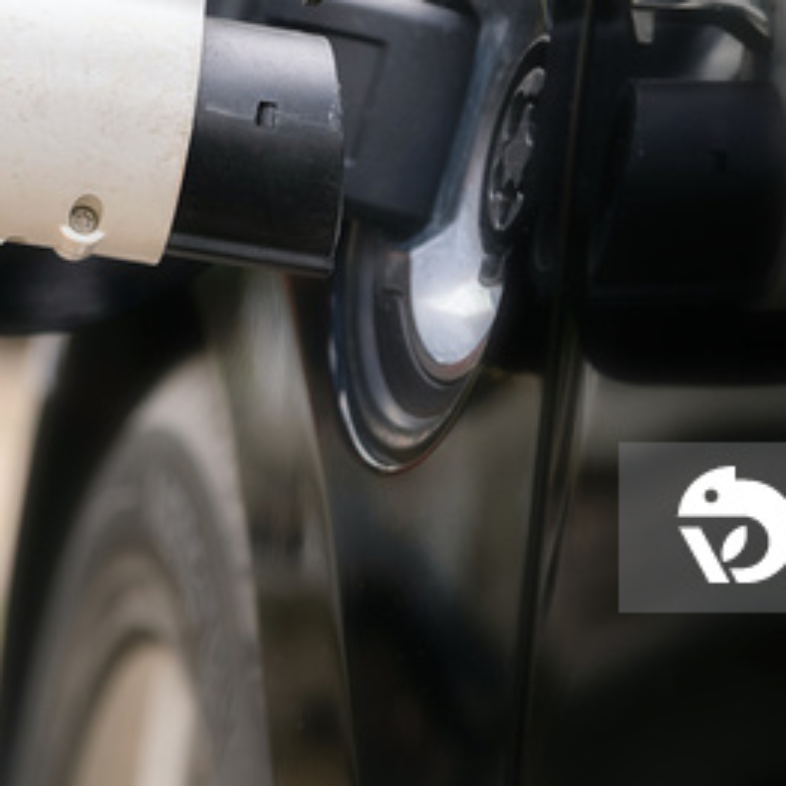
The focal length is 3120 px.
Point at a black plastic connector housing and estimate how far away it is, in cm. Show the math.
Location: (264, 153)
Edges: (258, 264), (270, 28)
Size in pixels = √((270 − 258)² + (264 − 28)²) = 236 px
Physical size ≈ 5.2 cm
Distance = focal length × physical size ÷ size in pixels = 3120 × 5.2 ÷ 236 = 68.7 cm
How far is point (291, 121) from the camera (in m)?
0.687
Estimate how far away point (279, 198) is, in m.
0.689
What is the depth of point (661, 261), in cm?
61.3
